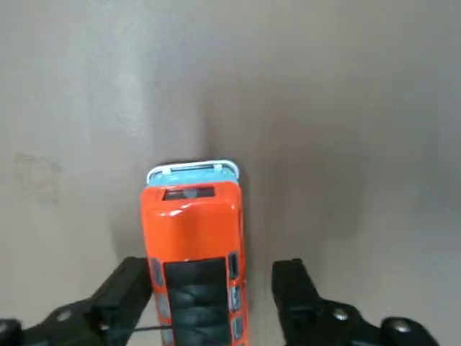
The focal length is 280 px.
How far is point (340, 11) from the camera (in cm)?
14.9
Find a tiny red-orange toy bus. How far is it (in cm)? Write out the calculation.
Position in the image: (191, 201)
Edges: (148, 257), (244, 252)
Span in the image = sqrt((244 - 148)^2 + (257 - 252)^2) = 96 px
True span: about 4.5 cm
Depth = focal length * true span / span in the image = 280 * 4.5 / 96 = 13.1 cm
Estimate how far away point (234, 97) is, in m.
0.16
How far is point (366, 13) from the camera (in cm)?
15.1
